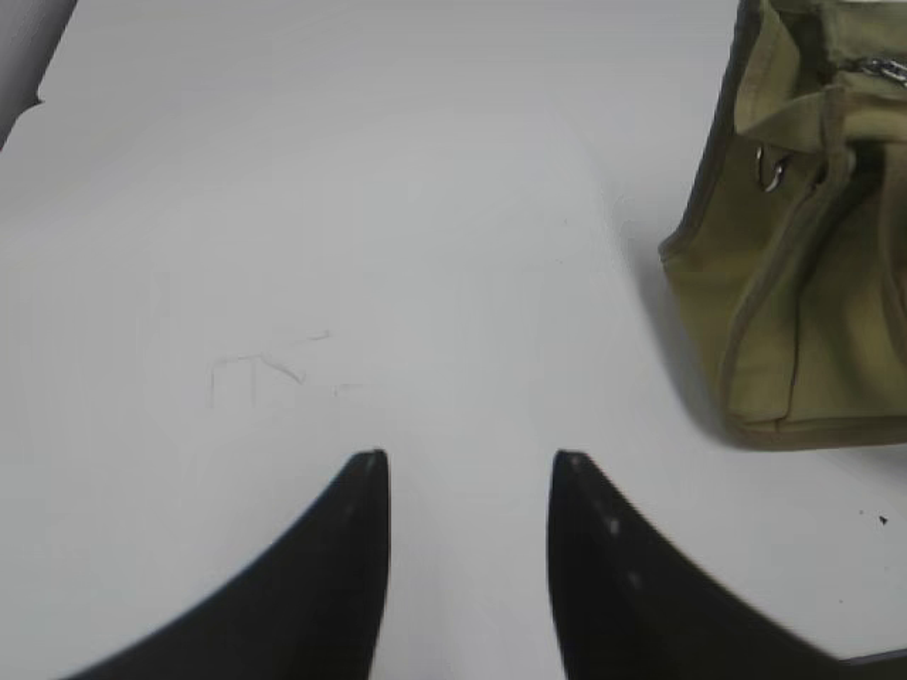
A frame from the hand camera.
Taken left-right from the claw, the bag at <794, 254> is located 0.155 m right.
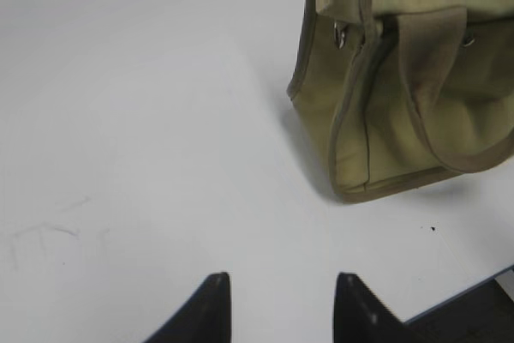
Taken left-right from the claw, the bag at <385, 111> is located 0.092 m right.
